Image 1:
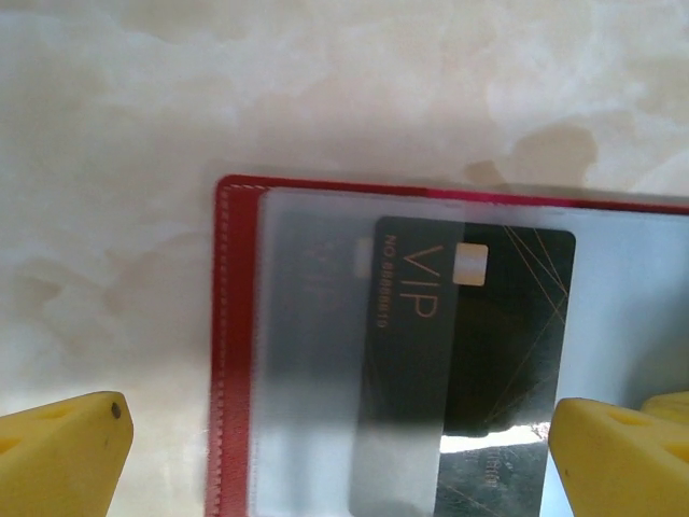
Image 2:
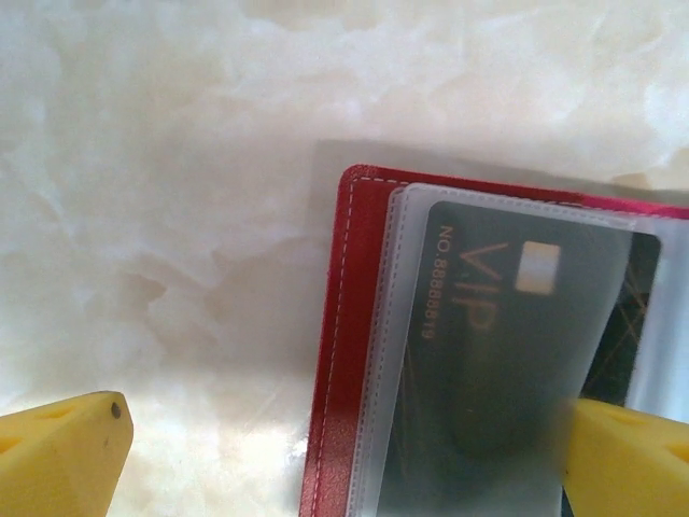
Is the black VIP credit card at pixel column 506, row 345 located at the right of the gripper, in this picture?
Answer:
yes
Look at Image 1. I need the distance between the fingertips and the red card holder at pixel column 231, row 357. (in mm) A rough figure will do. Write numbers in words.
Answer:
forty-four millimetres
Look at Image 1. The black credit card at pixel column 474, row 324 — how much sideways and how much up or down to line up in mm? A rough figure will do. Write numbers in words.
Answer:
right: thirty-eight millimetres, then up: three millimetres
